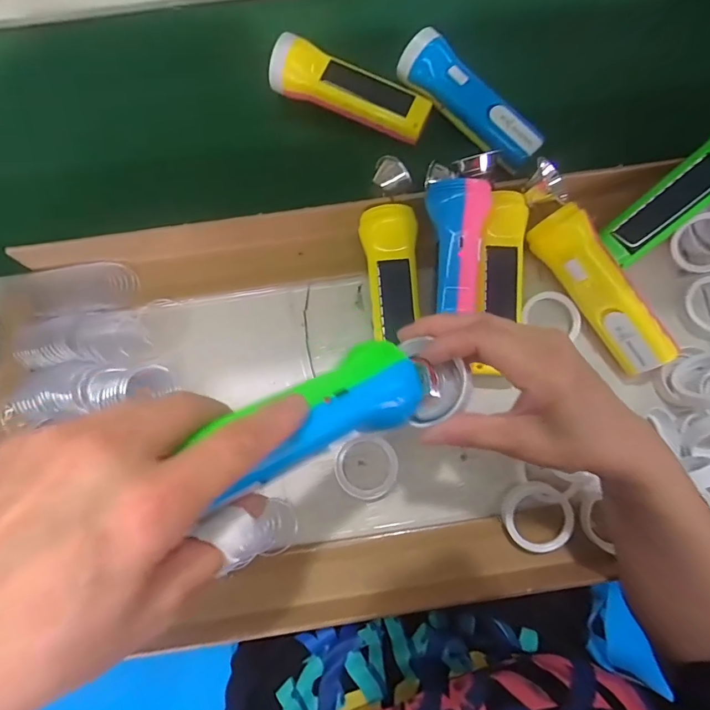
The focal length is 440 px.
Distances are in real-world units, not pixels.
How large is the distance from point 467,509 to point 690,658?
0.544 ft

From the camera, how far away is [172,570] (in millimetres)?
154

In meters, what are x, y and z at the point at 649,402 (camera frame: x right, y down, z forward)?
(0.269, 0.043, 0.401)

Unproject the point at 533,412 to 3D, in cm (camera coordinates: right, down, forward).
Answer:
(9.2, 3.0, 22.7)

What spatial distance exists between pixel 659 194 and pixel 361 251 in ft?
0.826

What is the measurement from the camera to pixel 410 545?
38.1cm

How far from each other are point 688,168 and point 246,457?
39.9 centimetres

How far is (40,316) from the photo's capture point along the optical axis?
0.389m

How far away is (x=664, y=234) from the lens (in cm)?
36.1

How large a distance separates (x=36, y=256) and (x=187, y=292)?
0.126 meters

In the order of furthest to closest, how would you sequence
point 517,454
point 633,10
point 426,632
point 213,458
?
1. point 633,10
2. point 426,632
3. point 517,454
4. point 213,458

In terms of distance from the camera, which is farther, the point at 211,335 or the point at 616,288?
the point at 211,335

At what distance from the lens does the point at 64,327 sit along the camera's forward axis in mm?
391

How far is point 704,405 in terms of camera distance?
1.182 ft

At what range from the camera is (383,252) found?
37.6 cm

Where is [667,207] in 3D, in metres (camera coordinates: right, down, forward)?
(0.253, -0.120, 0.356)

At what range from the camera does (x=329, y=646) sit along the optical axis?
358 mm

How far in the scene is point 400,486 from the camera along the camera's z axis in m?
0.385

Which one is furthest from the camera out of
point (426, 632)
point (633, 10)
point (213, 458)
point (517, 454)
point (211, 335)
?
point (633, 10)

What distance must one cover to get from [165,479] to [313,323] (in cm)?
28.2

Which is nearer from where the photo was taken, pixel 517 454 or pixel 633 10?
pixel 517 454

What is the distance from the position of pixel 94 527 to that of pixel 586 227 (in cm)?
38.3

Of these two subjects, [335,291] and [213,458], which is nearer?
[213,458]
